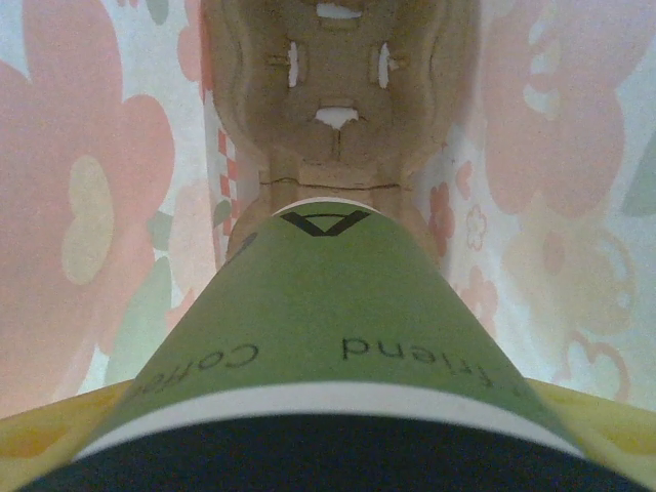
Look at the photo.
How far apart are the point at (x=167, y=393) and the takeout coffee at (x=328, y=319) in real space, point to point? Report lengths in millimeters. 26 mm.
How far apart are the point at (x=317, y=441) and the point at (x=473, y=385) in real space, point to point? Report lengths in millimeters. 24 mm.
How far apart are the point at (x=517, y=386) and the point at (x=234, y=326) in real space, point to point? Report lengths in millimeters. 45 mm.
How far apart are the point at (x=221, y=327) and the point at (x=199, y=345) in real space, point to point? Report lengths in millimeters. 5 mm.
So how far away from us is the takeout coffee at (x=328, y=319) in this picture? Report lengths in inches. 2.5 in.
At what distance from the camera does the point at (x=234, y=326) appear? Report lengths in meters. 0.066 m.
